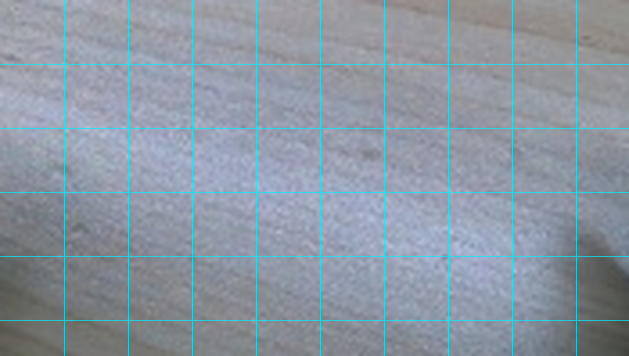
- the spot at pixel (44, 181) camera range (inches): 4.1
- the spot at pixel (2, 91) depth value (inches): 4.3
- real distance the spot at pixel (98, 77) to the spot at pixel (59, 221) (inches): 0.9
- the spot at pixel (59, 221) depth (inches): 4.0
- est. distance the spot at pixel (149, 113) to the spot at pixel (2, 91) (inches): 0.9
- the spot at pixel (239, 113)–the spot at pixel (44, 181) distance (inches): 1.1
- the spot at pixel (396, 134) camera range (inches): 4.4
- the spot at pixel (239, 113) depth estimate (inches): 4.3
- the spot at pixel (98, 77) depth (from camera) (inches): 4.4
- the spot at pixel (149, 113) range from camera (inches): 4.3
